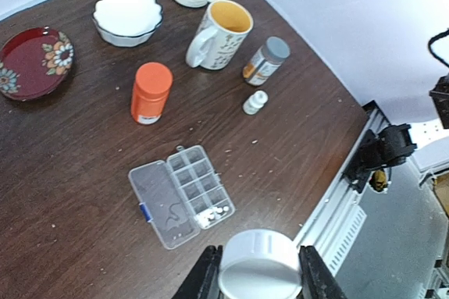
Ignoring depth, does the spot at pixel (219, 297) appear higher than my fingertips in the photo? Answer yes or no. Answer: no
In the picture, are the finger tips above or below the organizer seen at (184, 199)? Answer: below
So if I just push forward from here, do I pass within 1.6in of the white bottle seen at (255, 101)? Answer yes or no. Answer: no
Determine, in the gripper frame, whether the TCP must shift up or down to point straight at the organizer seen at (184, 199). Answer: down
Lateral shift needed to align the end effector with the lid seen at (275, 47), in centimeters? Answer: 2.9cm right
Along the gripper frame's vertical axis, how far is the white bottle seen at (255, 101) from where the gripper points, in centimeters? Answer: 7.8cm down
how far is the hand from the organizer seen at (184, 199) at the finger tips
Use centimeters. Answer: 32.2cm
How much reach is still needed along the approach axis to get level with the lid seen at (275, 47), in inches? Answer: 17.0in
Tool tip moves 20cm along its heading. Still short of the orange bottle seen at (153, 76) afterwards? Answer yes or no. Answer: yes
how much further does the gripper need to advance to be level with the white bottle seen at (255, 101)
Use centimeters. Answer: 40.0cm
